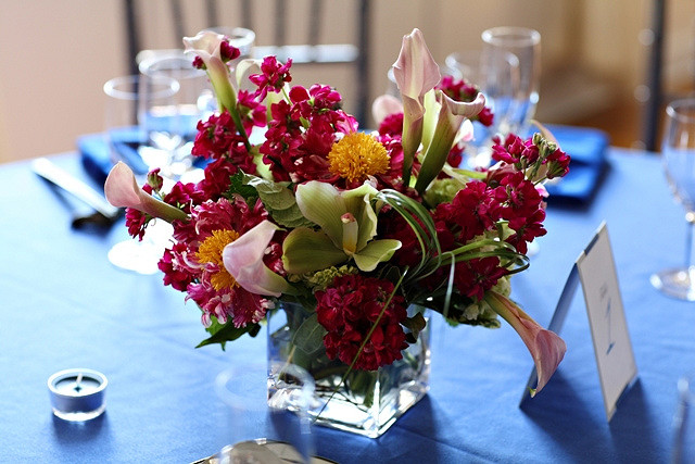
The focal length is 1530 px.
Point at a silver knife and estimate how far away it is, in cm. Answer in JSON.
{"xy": [74, 187], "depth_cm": 158.2}
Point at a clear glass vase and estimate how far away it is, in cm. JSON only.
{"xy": [346, 385], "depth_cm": 114.6}
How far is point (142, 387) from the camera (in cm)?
122.8
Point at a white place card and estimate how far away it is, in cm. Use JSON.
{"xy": [599, 320], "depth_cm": 121.1}
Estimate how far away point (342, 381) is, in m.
1.114
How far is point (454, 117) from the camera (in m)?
1.101
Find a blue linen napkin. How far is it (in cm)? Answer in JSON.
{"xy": [104, 158], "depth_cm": 162.3}
